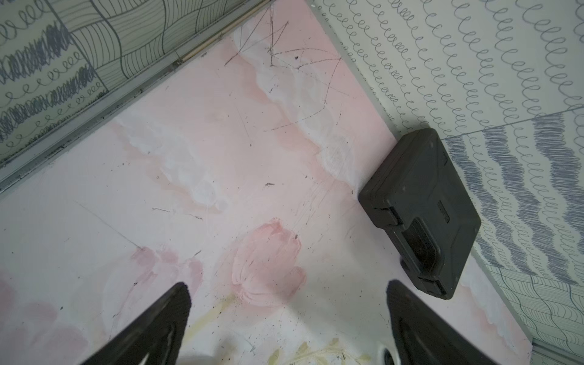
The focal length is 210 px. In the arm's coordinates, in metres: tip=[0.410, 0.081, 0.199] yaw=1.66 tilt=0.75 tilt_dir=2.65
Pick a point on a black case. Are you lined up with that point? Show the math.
Black case: pixel (414, 199)
Spot straight below the gripper: (220, 240)
Offset right in the picture ≈ 0.285 m
Offset up in the picture ≈ 0.050 m
Picture right, in the arm's axes = (cos(yaw), sin(yaw)) = (cos(1.66), sin(1.66)) = (-0.089, 0.996)
Picture up, in the arm's axes = (-sin(yaw), cos(yaw)) = (-0.996, -0.089)
Move = offset right × picture right + offset up × picture up = 0.285 × (-0.089, 0.996) + 0.050 × (-0.996, -0.089) = (-0.075, 0.279) m
Goal = tip + move = (0.410, 0.081) + (-0.075, 0.279) = (0.335, 0.360) m
Distance to move = √((-0.075)² + 0.279²) = 0.289 m
Lined up (within 0.02 m)? 0.289 ≥ 0.02, so no
